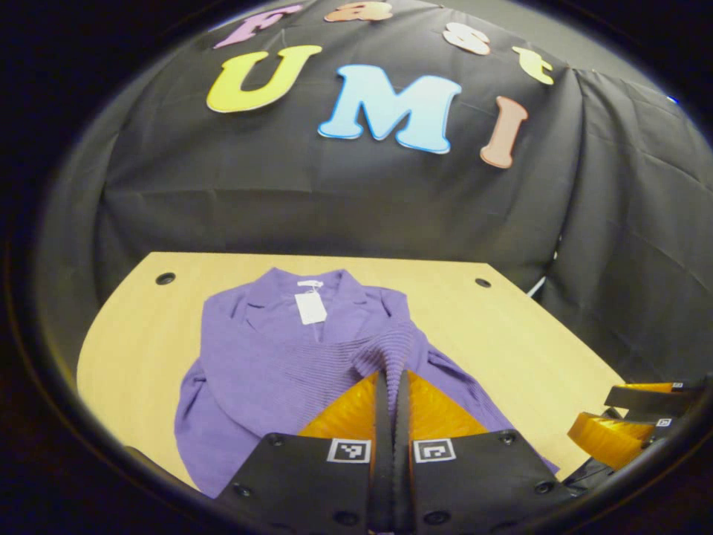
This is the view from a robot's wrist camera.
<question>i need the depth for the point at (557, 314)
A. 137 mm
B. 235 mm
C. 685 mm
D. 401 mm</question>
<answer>C</answer>
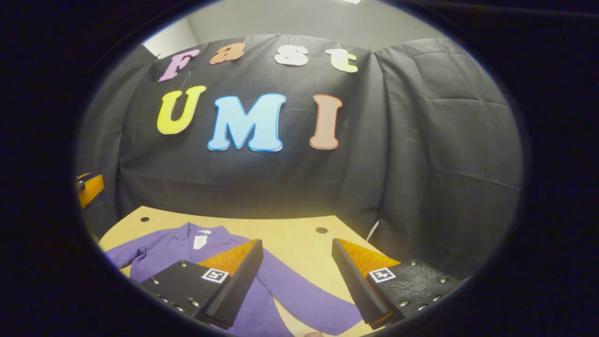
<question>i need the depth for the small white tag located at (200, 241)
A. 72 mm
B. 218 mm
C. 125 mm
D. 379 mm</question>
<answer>D</answer>
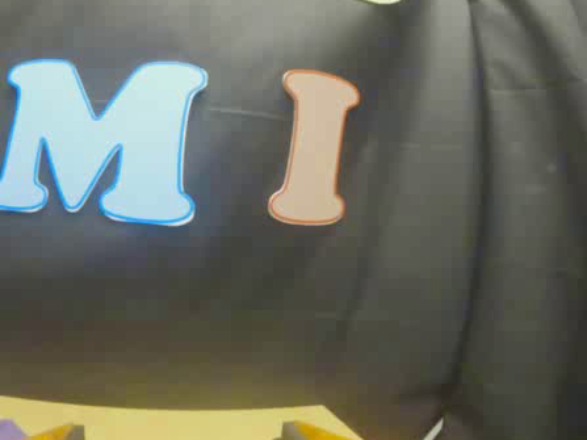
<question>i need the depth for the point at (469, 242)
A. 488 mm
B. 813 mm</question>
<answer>B</answer>
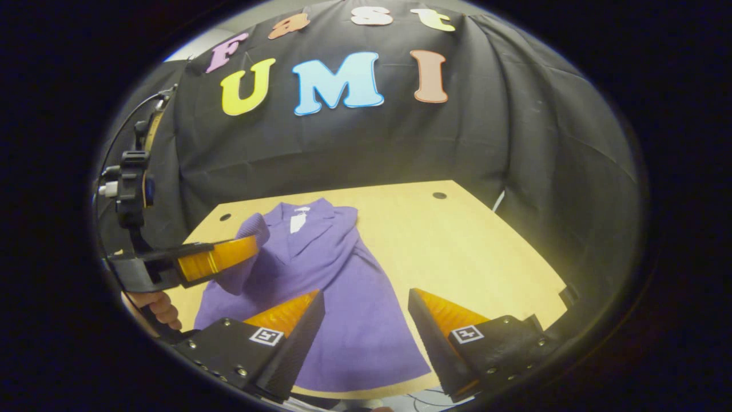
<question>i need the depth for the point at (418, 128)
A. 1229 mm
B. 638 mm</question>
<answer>B</answer>
